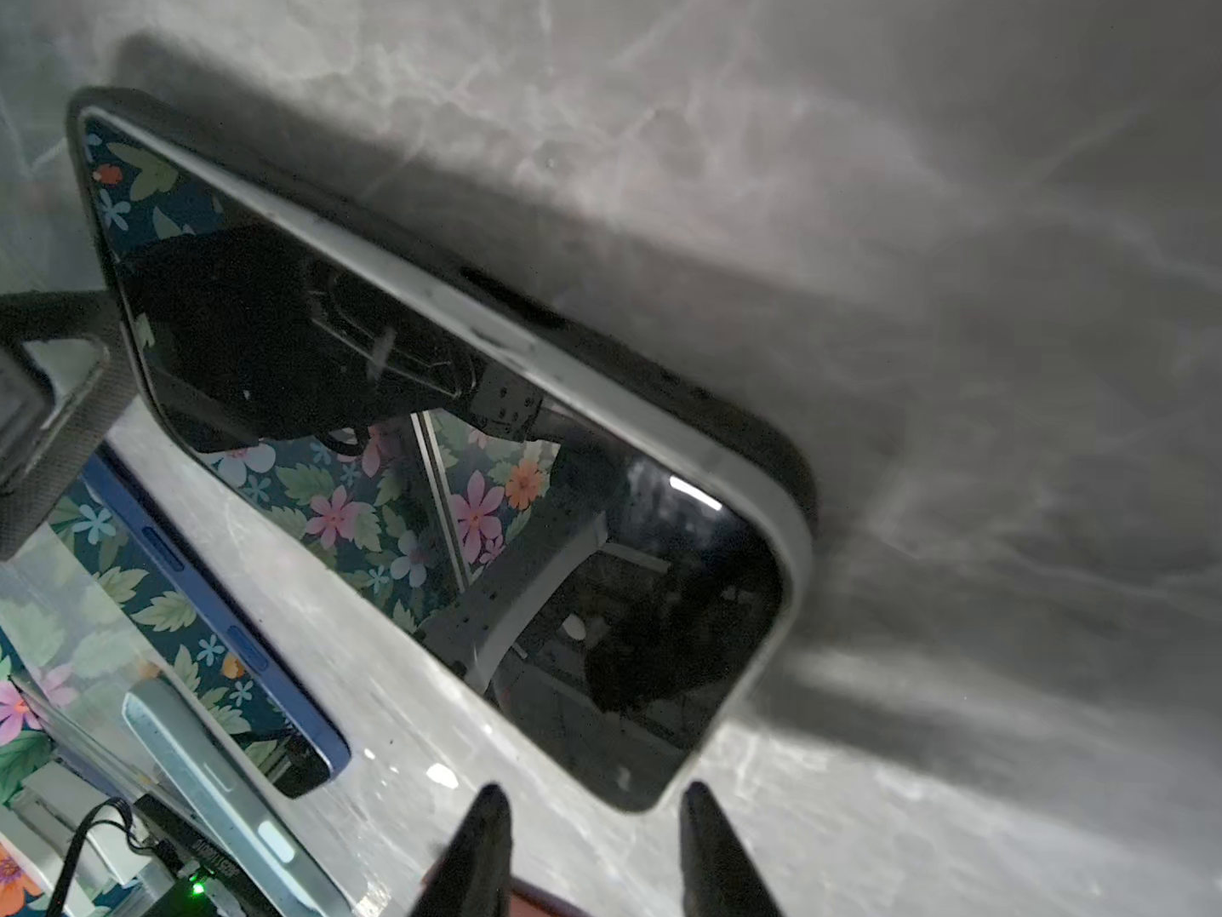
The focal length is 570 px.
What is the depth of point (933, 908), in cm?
10.1
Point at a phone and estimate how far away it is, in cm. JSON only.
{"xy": [565, 514], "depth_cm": 8.7}
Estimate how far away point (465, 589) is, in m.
0.106
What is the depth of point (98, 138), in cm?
10.0
